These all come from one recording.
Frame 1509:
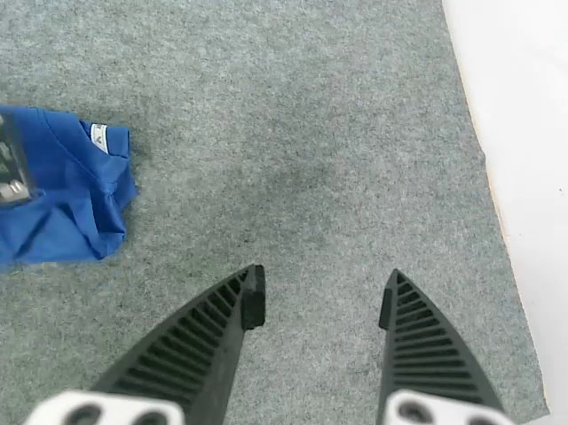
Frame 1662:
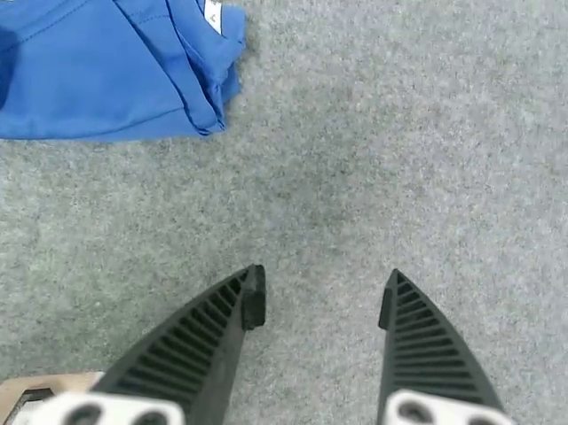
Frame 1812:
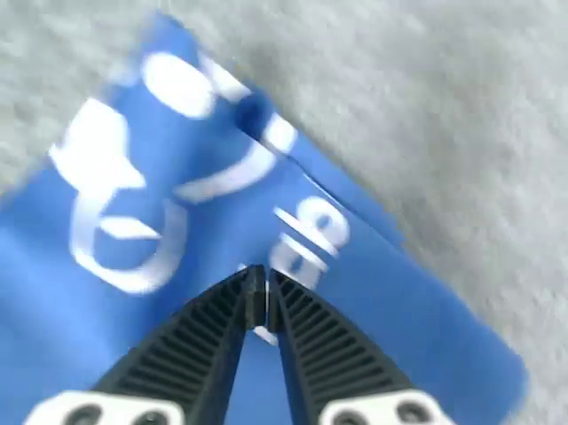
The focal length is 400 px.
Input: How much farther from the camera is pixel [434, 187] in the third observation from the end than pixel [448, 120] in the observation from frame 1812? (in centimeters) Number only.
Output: 27.4
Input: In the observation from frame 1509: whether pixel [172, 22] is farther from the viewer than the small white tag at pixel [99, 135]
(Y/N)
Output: Y
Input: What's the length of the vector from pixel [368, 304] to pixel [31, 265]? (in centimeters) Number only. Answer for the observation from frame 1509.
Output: 28.2
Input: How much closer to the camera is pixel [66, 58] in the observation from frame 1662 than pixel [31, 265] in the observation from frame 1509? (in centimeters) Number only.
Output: 5.0
